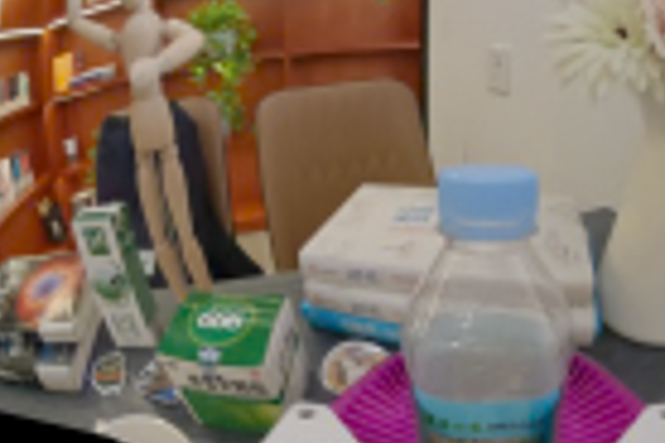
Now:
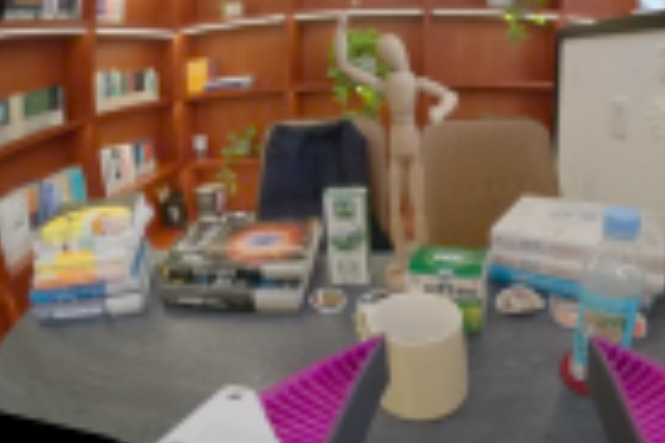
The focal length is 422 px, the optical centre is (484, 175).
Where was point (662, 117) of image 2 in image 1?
[577, 43]
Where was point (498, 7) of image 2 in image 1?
out of view
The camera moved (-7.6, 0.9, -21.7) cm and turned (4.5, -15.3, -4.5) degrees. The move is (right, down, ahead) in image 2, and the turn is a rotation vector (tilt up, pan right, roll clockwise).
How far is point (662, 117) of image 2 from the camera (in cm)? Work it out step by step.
Match in image 1: (577, 43)
Lens distortion: too large to triangulate
Estimated depth ≈ 45.5 cm
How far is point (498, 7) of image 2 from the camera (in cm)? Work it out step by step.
Match in image 1: out of view, so can't triangulate
Estimated depth ≈ 222.0 cm
